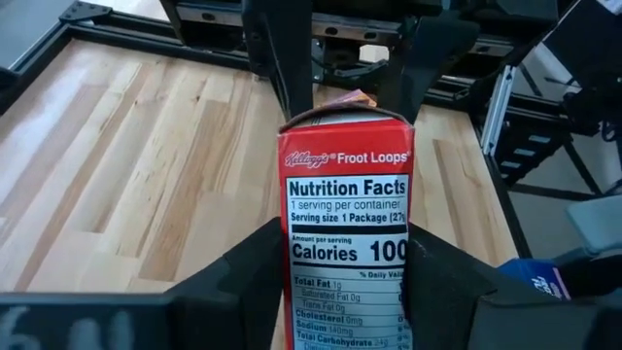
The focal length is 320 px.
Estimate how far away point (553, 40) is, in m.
2.680
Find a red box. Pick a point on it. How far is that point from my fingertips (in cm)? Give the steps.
Where the fingertips would meet: pixel (342, 232), depth ≈ 11.0 cm
Red box: pixel (346, 142), depth ≈ 8.7 cm
Forward = object depth − fingertip depth = 8.7 − 11.0 = -2.3 cm
Right of the fingertips ≈ -0.1 cm
Down from the fingertips ≈ -2.9 cm
Straight-line distance = √(forward² + right² + down²) = √((-2.3)² + (-0.1)² + (-2.9)²) = 3.7 cm
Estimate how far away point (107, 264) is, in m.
0.336
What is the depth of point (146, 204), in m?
0.384
